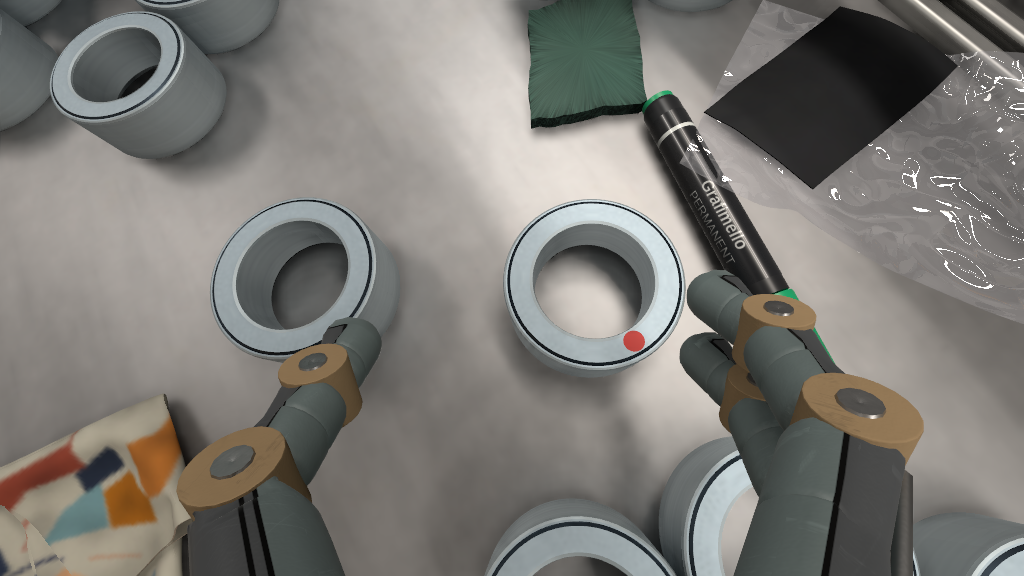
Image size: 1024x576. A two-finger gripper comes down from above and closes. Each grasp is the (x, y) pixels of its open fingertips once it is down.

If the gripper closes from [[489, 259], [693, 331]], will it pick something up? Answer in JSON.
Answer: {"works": true}

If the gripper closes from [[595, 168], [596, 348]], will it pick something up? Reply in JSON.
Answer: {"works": false, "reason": "finger_hits_object"}

